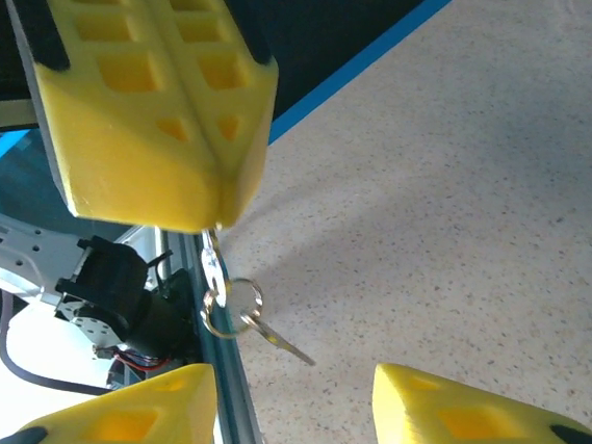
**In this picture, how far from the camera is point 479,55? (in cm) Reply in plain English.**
49.1 cm from the camera.

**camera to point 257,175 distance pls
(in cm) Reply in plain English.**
Estimated at 9.4 cm.

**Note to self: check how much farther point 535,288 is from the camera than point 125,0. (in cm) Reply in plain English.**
Close to 20.6 cm.

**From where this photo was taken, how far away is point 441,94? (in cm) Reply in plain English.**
It's 48.5 cm away.

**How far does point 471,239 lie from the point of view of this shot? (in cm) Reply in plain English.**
34.6 cm from the camera.

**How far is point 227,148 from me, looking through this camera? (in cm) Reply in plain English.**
7.9 cm from the camera.

